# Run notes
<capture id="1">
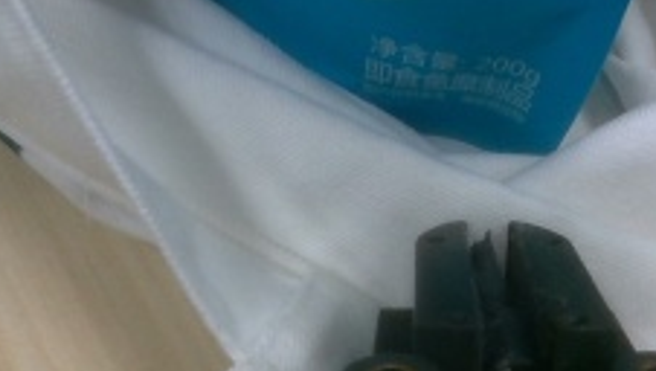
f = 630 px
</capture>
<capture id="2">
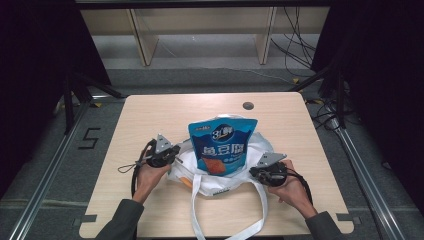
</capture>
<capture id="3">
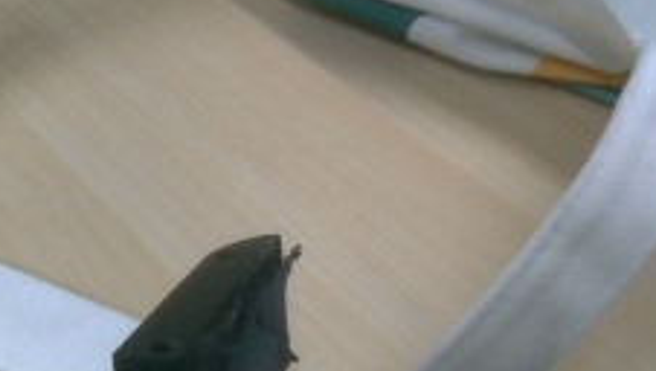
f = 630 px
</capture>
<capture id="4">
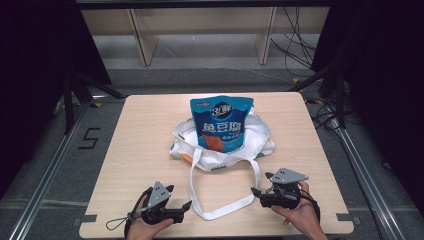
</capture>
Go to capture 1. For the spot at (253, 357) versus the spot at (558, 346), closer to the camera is the spot at (558, 346).
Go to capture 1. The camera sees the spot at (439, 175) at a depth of 113mm.
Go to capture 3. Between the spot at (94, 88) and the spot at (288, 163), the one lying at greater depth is the spot at (94, 88).
